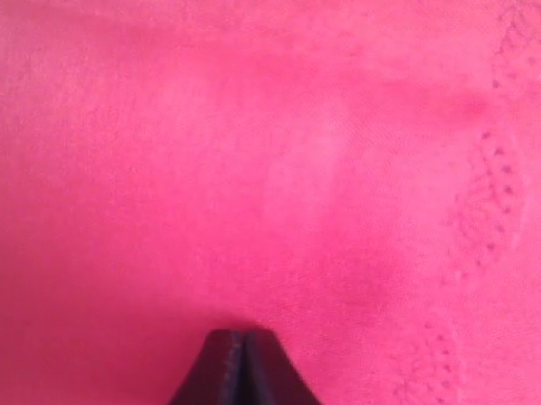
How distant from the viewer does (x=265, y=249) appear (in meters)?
0.11

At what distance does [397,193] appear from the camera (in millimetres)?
107

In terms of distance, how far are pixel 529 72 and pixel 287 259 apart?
0.172ft

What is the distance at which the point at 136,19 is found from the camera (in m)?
0.10

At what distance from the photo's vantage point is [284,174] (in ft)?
0.35

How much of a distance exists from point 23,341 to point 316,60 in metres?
0.08

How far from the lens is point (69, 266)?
0.360 ft

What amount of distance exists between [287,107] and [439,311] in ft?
0.15

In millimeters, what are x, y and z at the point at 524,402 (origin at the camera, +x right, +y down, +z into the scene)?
(46, 37, 111)

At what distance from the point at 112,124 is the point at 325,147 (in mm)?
39

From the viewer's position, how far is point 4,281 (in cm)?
11.0

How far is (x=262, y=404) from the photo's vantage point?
87 mm

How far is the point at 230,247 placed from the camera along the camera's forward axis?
10.9 centimetres

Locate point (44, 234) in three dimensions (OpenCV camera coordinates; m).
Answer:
(-0.042, 0.006, 0.109)

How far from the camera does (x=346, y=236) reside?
109 mm

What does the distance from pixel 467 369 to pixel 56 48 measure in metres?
0.10

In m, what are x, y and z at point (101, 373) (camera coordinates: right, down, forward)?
(-0.033, 0.033, 0.113)

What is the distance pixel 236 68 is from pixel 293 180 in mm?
23
